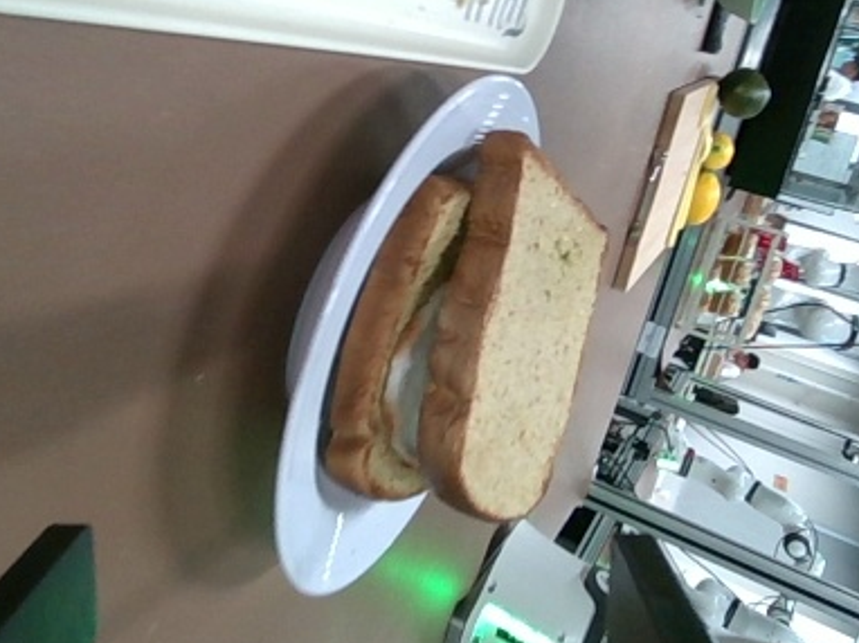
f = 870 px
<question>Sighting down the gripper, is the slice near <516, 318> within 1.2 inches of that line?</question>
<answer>nope</answer>
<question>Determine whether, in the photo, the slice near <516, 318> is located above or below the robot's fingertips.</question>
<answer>above</answer>
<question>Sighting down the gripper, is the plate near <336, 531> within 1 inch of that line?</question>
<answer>nope</answer>
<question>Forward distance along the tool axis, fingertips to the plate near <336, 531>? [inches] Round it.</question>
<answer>approximately 7 inches</answer>
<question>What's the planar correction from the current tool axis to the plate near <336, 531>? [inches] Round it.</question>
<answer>left: 1 inch; down: 3 inches</answer>
